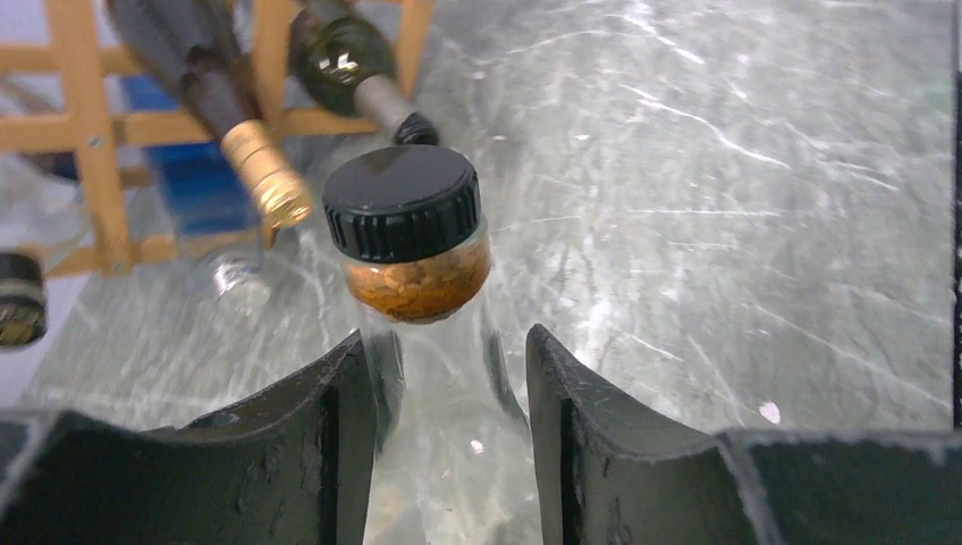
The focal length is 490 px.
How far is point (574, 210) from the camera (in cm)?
33.9
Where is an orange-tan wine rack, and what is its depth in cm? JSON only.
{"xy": [85, 131], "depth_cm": 29.6}
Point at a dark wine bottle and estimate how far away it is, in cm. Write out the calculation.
Position in the image: (342, 53)
Edge pixels: (329, 110), (392, 53)
Size in the image = √((392 − 329)² + (110 − 53)²) = 85 px
True size ≈ 6.1 cm
Distance from the camera = focal length × true size ÷ size in the image = 490 × 6.1 ÷ 85 = 35.2 cm
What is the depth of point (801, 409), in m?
0.248
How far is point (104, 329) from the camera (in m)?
0.473
